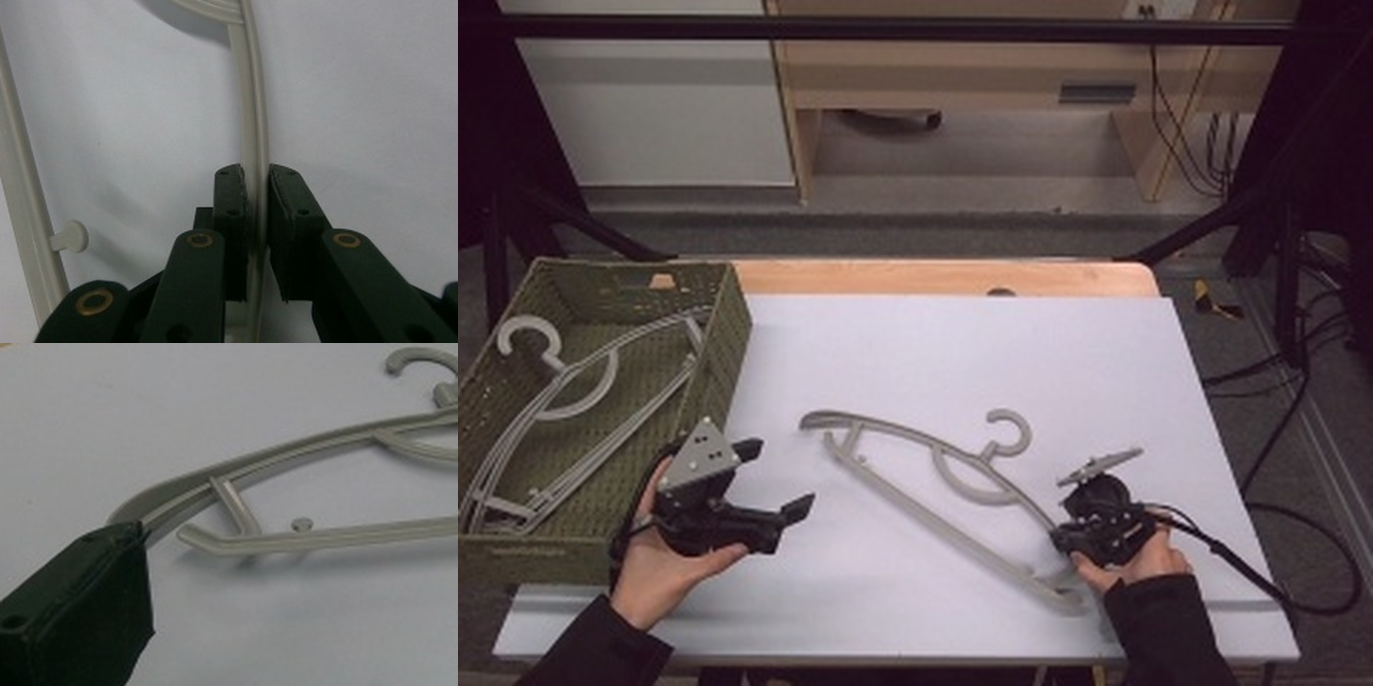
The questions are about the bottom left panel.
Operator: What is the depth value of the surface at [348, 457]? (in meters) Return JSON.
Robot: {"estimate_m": 0.287}
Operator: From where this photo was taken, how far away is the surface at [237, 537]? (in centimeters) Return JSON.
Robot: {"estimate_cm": 24.6}
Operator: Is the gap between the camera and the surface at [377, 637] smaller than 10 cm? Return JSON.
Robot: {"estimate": false}
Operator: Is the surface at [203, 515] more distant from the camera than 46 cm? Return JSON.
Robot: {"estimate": false}
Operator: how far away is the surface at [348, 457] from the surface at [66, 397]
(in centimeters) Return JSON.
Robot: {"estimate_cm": 19.2}
